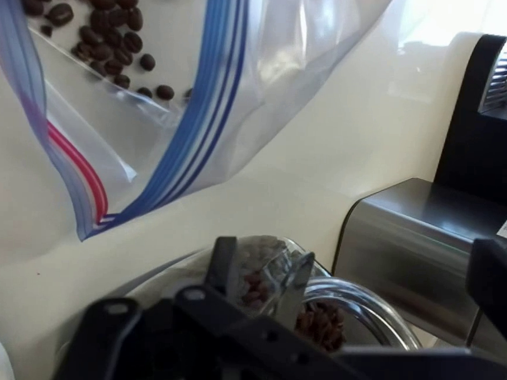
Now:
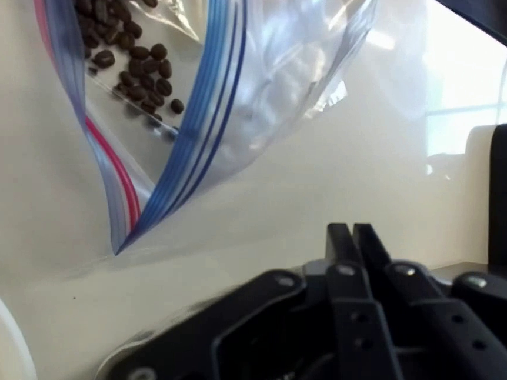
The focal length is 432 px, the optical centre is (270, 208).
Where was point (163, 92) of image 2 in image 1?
[131, 48]
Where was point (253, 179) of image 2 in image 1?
hidden
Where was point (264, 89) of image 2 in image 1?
[255, 110]
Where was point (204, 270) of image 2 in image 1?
[169, 226]
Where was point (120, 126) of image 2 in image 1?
[80, 94]
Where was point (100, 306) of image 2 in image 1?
[64, 276]
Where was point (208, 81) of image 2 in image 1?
[194, 120]
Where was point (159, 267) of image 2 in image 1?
[124, 231]
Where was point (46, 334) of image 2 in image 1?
[11, 309]
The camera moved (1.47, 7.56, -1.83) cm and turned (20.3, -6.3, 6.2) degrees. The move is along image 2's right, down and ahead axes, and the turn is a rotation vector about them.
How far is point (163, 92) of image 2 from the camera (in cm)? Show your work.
In image 1: (131, 48)
Lens distortion: small
Corrected for the turn = (131, 48) rotated by (-20.3, 6.3, -6.2) degrees = (181, 222)
Parallax in y = 222 − 92 = 130 px
Pixels from centre = 222 − 208 = 14 px
Depth = (focal length × move down − pixels from centre × move ahead) ÷ parallax = (432 × 7.56 − 14 × (-1.83)) ÷ 130 = (3265.92 − (-25.62)) ÷ 130 = 3291.54 ÷ 130 = 25.3 cm
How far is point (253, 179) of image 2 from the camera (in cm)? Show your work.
In image 1: hidden, so can't triangulate
Depth by eye ≈ 31.8 cm
